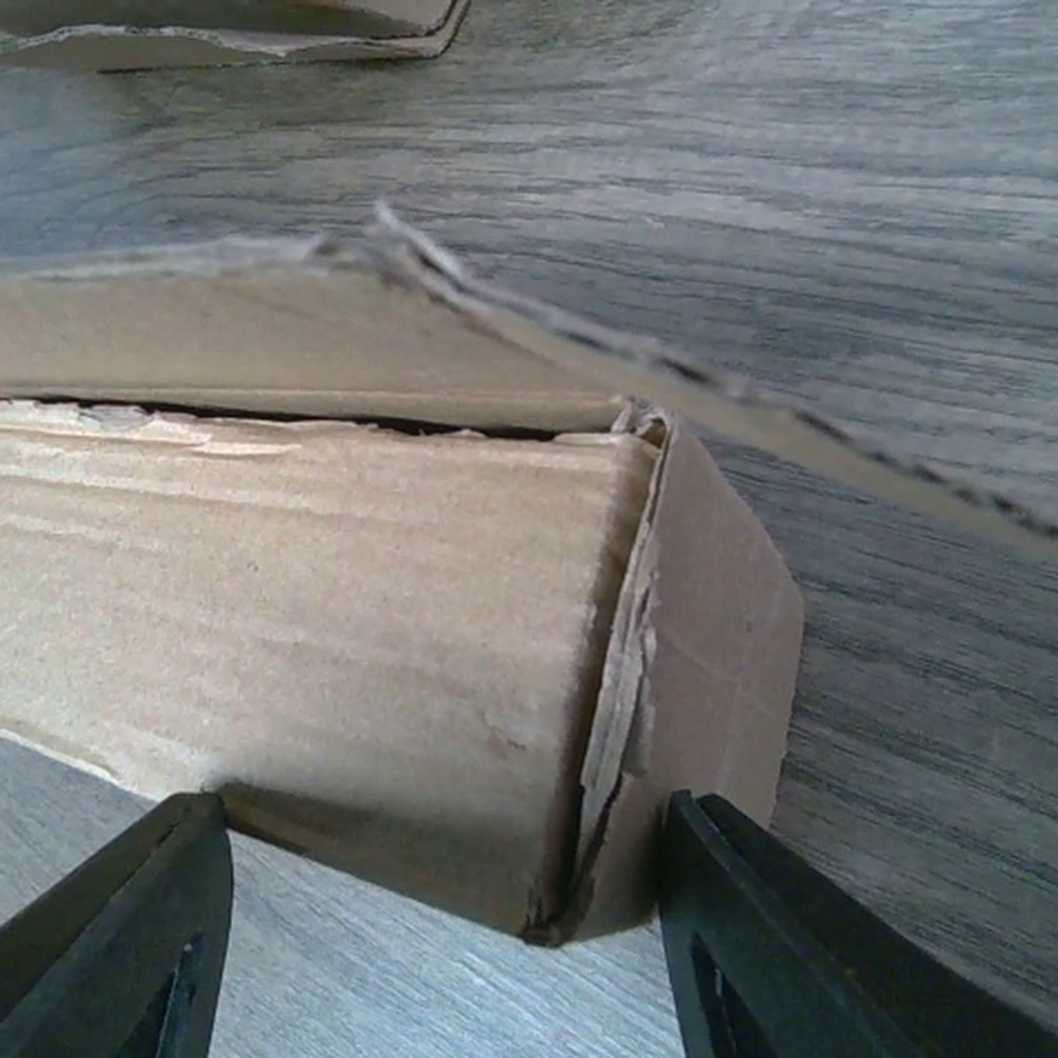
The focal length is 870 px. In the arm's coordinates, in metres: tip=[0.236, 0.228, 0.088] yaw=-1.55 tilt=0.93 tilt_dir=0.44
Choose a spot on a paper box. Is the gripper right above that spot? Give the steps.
Paper box: at (447, 605)
Going straight down, the gripper lands at: (445, 846)
Error right in the image ≈ 0.006 m
Error up in the image ≈ 0.024 m
Image right, in the arm's axes = (cos(yaw), sin(yaw)) = (cos(-1.55), sin(-1.55)) = (0.021, -1.000)
Image up, in the arm's axes = (-sin(yaw), cos(yaw)) = (1.000, 0.021)
Move = error right × image right + error up × image up = 0.006 × (0.021, -1.000) + 0.024 × (1.000, 0.021) = (0.024, -0.005) m
New position = tip + move = (0.236, 0.228) + (0.024, -0.005) = (0.260, 0.223) m
Distance to move = √(0.024² + (-0.005)²) = 0.025 m
Lined up (within 0.02 m)? 0.025 ≥ 0.02, so no
